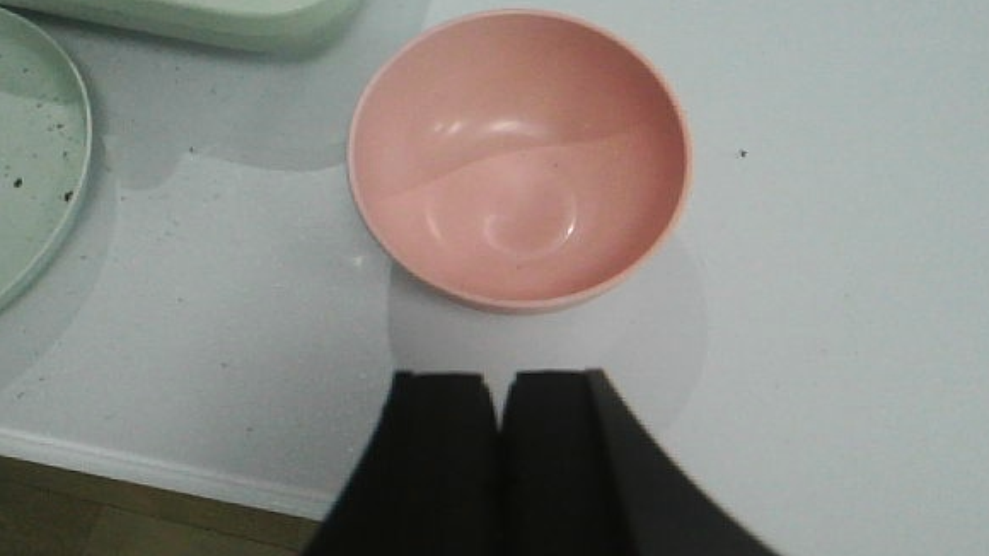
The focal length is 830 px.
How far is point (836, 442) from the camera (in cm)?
32.1
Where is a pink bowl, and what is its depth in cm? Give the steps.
Location: (520, 144)
Edge pixels: (408, 269), (628, 48)
Apparent size = √((628 - 408)² + (269 - 48)²) = 312 px
Physical size ≈ 12.8 cm
Distance from the camera = focal length · physical size / apparent size = 830 · 12.8 / 312 = 34.1 cm
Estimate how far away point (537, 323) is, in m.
0.34
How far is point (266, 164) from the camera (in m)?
0.38
